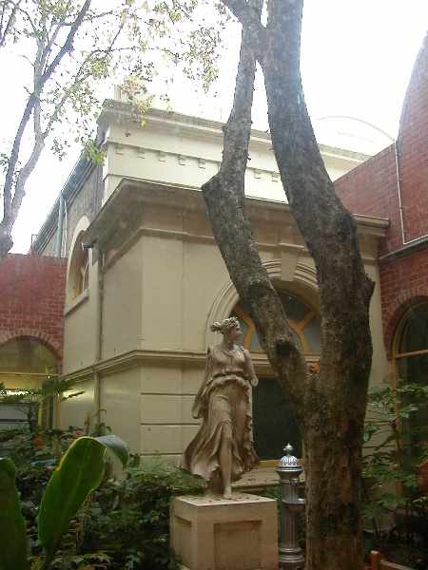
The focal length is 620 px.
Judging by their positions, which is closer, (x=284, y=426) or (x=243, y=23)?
(x=243, y=23)

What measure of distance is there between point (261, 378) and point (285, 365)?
638 cm

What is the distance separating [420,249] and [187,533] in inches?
233

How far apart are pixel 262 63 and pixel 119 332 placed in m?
6.37

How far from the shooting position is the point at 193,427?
9.01 meters

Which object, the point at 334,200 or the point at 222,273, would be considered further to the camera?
the point at 222,273

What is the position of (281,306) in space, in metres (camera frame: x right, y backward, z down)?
(0.47, -4.40, 0.15)

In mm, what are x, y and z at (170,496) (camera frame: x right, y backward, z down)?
(-504, -7242, 2463)

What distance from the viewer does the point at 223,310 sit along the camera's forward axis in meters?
9.66

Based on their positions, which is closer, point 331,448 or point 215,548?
point 331,448

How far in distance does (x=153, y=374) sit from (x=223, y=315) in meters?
1.46

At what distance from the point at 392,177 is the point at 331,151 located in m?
4.96

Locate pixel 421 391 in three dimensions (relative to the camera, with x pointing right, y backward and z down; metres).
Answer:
(2.80, -8.39, 1.44)

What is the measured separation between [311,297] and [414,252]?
1860 millimetres

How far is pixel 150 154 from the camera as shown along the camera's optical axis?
1366cm

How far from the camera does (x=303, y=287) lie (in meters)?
10.6

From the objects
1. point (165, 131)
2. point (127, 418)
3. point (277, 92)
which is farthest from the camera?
point (165, 131)

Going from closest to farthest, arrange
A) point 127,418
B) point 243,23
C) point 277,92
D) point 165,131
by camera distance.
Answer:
point 277,92
point 243,23
point 127,418
point 165,131

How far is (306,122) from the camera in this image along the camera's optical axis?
4.45m

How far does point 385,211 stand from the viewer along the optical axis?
11.0 metres

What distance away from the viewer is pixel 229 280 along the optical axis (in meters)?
9.80

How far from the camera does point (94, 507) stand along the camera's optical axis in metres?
6.99

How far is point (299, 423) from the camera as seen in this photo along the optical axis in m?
3.91
